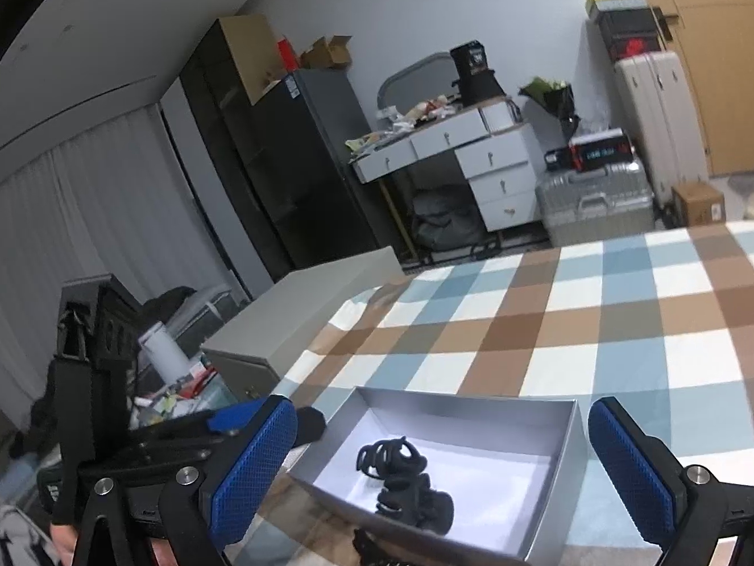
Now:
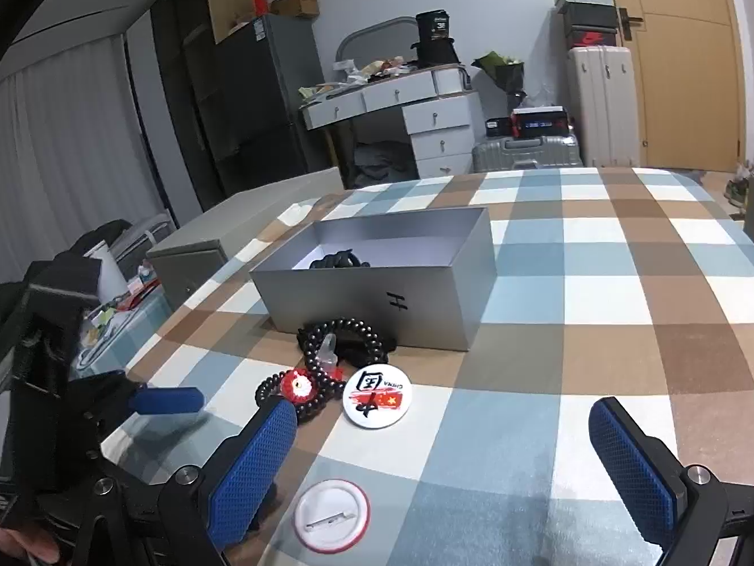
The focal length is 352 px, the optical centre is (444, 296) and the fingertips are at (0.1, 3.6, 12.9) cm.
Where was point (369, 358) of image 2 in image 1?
out of view
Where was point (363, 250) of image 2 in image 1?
[421, 435]
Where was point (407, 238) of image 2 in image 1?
[475, 419]
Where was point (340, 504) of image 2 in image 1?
out of view
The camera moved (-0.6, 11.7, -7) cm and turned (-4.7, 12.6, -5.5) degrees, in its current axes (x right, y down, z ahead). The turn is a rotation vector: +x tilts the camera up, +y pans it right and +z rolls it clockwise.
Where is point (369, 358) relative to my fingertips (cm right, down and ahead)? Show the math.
In image 1: out of view, so can't triangulate
Estimated depth: about 22.2 cm
Right of the camera = (x - centre x) * depth / focal length = (369 - 444) * 22.2 / 352 = -4.7 cm
Down from the camera = (y - centre y) * depth / focal length = (358 - 296) * 22.2 / 352 = 3.9 cm
Offset = (right, down, depth) - fingertips = (-4.7, 3.9, 22.2) - (0.1, 3.6, 12.9) = (-4.8, 0.3, 9.3) cm
Is that point where the fingertips would close? no
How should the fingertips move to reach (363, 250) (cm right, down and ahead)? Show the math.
In image 1: (421, 435)
Lens distortion: small
With the camera's turn undone = (421, 435) rotated by (4.7, -12.6, 5.5) degrees = (330, 401)
Parallax in y = 401 - 250 = 151 px
Pixels from centre = 401 - 296 = 105 px
Depth = (focal length * move down - pixels from centre * move ahead) / parallax = (352 * 11.7 - 105 * (-7)) / 151 = (4118.4 - (-735)) / 151 = 4853.4 / 151 = 32.1 cm
Right of the camera: about -7.7 cm
Down from the camera: about -4.4 cm
Offset = (right, down, depth) - fingertips = (-7.7, -4.4, 32.1) - (0.1, 3.6, 12.9) = (-7.8, -8.0, 19.2) cm
Is that point where the fingertips would close? no
